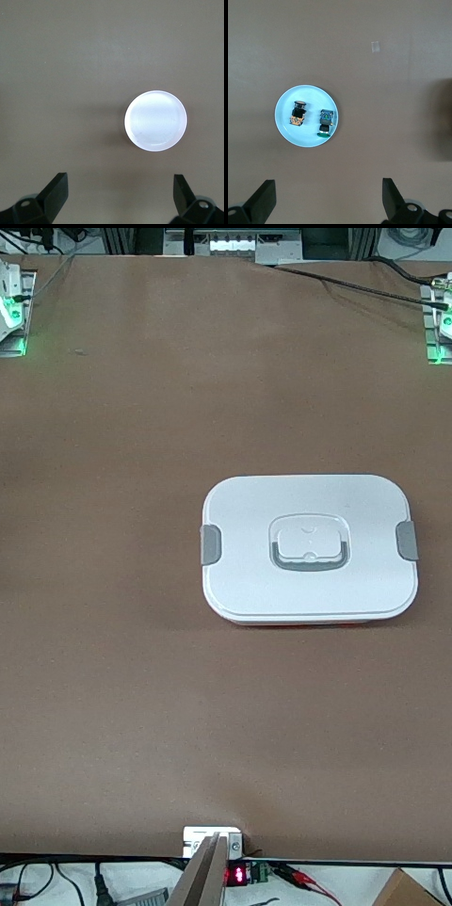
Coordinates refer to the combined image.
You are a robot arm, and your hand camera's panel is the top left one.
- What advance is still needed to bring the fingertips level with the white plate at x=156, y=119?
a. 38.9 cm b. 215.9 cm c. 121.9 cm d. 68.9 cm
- a. 38.9 cm
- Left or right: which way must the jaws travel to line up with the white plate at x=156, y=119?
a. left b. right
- b. right
